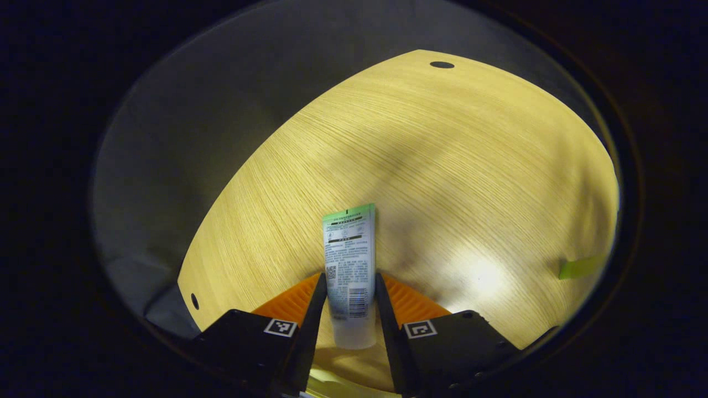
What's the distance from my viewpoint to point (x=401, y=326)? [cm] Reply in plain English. Measured from the camera, point (x=401, y=326) is 6.9 cm away.
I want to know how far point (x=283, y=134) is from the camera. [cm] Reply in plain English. In this image, the depth of point (x=283, y=134) is roughly 30.4 cm.
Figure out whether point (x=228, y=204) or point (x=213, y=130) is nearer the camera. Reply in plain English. In the depth comparison of point (x=213, y=130) and point (x=228, y=204), the closer one is point (x=213, y=130).
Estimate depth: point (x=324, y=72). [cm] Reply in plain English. In camera coordinates, point (x=324, y=72) has a depth of 26.6 cm.
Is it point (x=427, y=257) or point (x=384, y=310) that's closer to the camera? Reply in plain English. In the comparison between point (x=427, y=257) and point (x=384, y=310), the closer to the camera is point (x=384, y=310).
